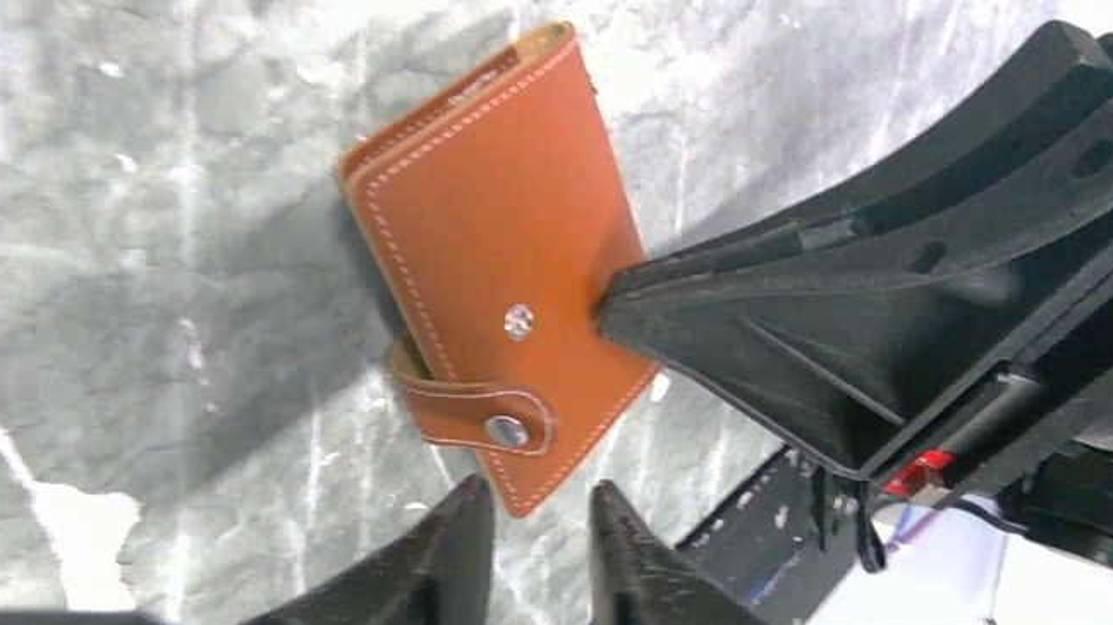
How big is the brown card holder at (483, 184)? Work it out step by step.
Real size ≈ 10.4 cm
Edges: (447, 87), (566, 477)
Size in pixels = sqrt((566 - 447)^2 + (477 - 87)^2) = 408 px
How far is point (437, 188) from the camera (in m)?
0.156
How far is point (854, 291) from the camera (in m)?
0.163
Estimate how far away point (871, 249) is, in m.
0.163
